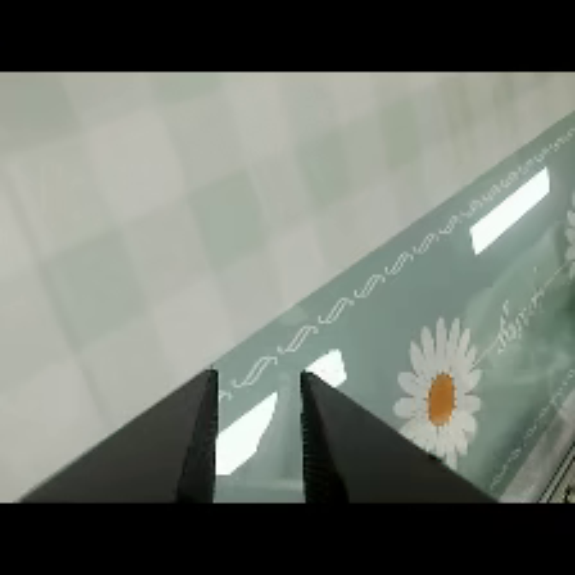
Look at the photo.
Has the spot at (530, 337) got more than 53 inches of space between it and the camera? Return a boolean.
False
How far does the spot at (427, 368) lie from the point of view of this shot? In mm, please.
I'd estimate 438 millimeters.
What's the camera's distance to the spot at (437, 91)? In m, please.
About 0.430 meters from the camera.
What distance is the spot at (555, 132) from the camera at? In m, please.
It's about 0.570 meters away.
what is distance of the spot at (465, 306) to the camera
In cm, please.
Roughly 47.2 centimeters.
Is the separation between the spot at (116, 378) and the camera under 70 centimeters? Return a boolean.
True
